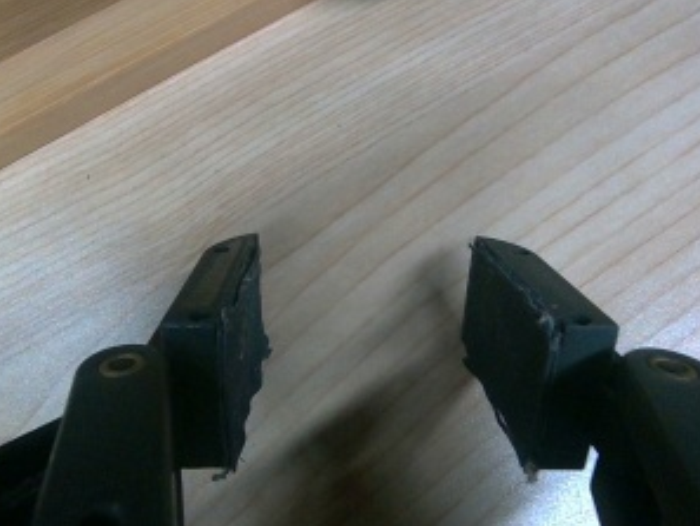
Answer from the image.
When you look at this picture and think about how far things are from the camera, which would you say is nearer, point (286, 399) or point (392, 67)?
Point (286, 399).
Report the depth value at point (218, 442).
Roughly 7.2 cm.
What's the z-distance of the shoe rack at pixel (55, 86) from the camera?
Roughly 11.9 cm.
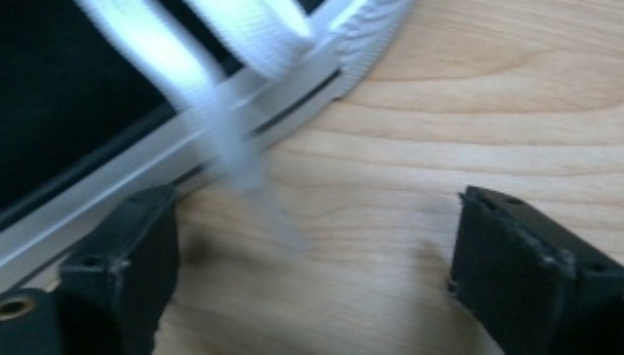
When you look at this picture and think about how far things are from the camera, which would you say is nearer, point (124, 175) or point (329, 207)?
Point (124, 175).
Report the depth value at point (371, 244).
Roughly 11.1 cm.
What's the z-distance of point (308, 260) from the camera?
Roughly 10.8 cm.
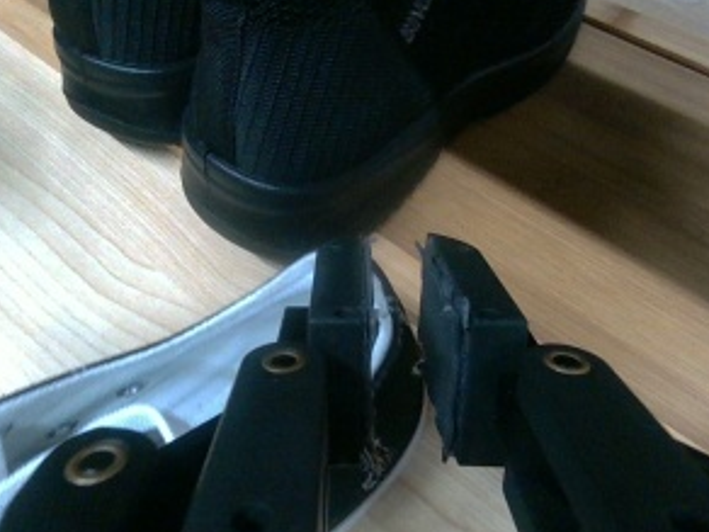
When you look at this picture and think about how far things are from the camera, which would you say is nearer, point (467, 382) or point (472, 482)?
Point (467, 382).
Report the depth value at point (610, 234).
Roughly 22.8 cm.
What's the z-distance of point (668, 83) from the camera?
Roughly 27.4 cm.
